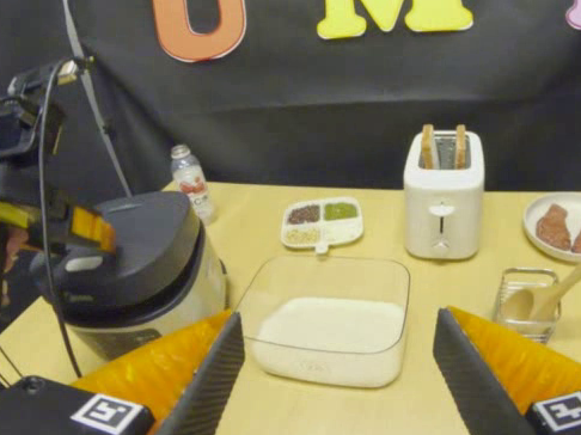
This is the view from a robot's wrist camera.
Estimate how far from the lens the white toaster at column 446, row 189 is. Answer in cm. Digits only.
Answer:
55.8
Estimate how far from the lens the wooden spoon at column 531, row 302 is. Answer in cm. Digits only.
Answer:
39.1
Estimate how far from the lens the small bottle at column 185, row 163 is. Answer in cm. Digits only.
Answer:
77.4
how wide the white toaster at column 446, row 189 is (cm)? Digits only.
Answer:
12.1
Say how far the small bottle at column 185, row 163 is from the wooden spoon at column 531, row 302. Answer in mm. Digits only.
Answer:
695
